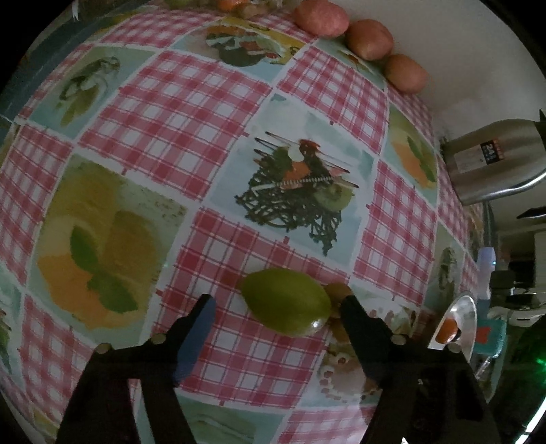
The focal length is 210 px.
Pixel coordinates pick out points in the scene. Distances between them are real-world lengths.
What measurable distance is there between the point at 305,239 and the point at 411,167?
172 mm

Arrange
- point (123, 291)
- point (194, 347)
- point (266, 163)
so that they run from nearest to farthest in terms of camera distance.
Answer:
1. point (194, 347)
2. point (123, 291)
3. point (266, 163)

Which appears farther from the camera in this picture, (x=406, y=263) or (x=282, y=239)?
(x=406, y=263)

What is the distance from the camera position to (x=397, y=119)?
205 mm

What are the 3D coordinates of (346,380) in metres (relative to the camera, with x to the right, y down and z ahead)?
(0.063, 0.125, 0.150)

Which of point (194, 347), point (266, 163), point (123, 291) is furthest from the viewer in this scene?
point (266, 163)

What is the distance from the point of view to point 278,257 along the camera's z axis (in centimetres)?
13.8

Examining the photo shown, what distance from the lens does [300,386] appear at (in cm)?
13.4

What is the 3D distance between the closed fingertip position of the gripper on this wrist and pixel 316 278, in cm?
3.3

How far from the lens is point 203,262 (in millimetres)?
122

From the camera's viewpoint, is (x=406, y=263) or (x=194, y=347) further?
(x=406, y=263)

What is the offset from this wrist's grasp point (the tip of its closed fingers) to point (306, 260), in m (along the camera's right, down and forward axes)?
(0.021, -0.021, 0.014)

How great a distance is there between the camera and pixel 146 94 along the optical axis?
4.42 inches

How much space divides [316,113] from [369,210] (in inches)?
3.90

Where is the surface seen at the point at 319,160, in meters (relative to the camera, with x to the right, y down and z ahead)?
(0.034, -0.064, 0.156)

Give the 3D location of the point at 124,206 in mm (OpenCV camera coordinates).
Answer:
(-97, -22, 107)

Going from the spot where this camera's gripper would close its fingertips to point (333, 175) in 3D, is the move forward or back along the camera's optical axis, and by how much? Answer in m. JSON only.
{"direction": "forward", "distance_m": 0.029}

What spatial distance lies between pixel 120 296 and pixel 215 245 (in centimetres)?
7.2

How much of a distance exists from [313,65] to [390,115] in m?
0.11

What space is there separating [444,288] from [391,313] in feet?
0.41

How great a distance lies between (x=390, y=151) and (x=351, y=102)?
67mm

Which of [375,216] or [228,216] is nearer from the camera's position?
[228,216]

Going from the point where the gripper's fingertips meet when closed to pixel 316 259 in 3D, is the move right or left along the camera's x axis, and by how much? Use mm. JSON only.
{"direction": "right", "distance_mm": 29}

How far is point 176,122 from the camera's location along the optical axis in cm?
12.1

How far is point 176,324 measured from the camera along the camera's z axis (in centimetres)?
7.9

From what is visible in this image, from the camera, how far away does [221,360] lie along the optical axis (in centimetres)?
11.8

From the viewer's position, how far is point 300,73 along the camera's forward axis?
15.9 centimetres
